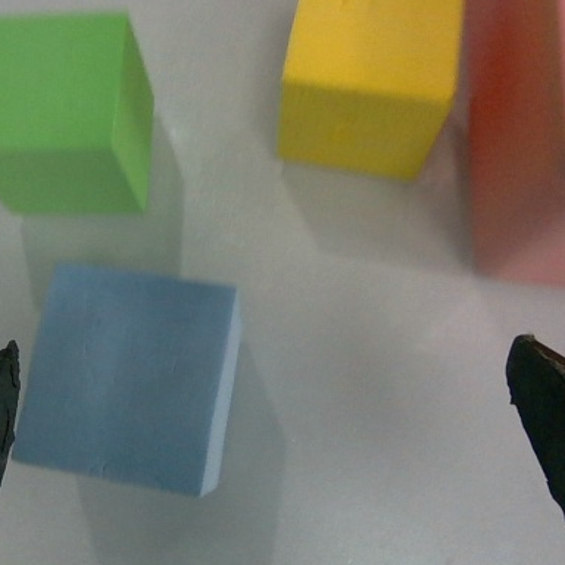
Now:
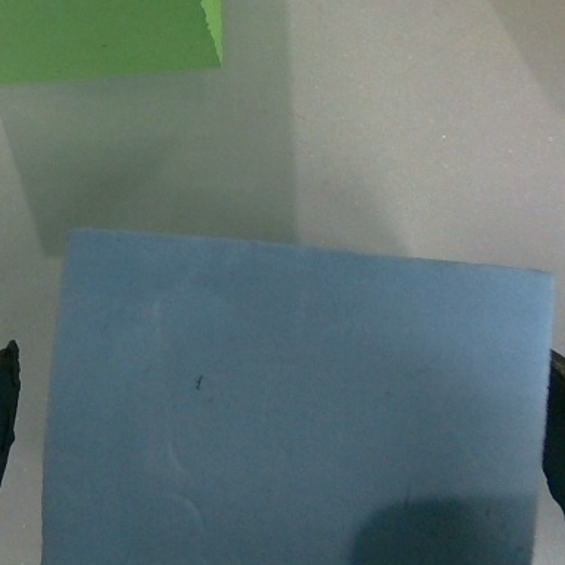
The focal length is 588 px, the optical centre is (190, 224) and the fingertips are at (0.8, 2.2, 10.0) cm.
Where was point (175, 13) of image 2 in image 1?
[117, 187]
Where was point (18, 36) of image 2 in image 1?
[40, 189]
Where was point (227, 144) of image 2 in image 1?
[144, 254]
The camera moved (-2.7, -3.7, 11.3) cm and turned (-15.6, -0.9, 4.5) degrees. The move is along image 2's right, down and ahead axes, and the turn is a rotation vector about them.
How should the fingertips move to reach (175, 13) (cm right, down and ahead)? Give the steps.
Match in image 1: (117, 187)
Lens distortion: small
With the camera's turn undone = (117, 187) rotated by (15.6, 0.9, -4.5) degrees = (113, 26)
Shift in x = 113 - 175 = -62 px
Pixels from centre = 113 - 190 = -77 px
Depth = (focal length × move right - pixels from centre × move ahead) / shift = (588 × (-2.7) - (-77) × 11.3) / (-62) = (-1587.6 - (-870.1)) / (-62) = -717.5 / (-62) = 11.6 cm
Right of the camera = (x - centre x) × depth / focal length = (175 - 190) × 11.6 / 588 = -0.3 cm
Down from the camera = (y - centre y) × depth / focal length = (13 - 224) × 11.6 / 588 = -4.2 cm
Offset = (right, down, depth) - fingertips = (-0.3, -4.2, 11.6) - (0.8, 2.2, 10.0) = (-1.1, -6.4, 1.6) cm
Would closing now pinch that exact spot? no
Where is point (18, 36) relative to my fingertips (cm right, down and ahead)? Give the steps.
Match in image 1: (40, 189)
Lens distortion: small, but there's too little parallax to triangulate reliably
Depth ≈ 11.9 cm
Right of the camera = (x - centre x) × depth / focal length = (18 - 190) × 11.9 / 588 = -3.5 cm
Down from the camera = (y - centre y) × depth / focal length = (36 - 224) × 11.9 / 588 = -3.8 cm
Offset = (right, down, depth) - fingertips = (-3.5, -3.8, 11.9) - (0.8, 2.2, 10.0) = (-4.3, -6.0, 1.9) cm
Would closing now pinch that exact spot? no
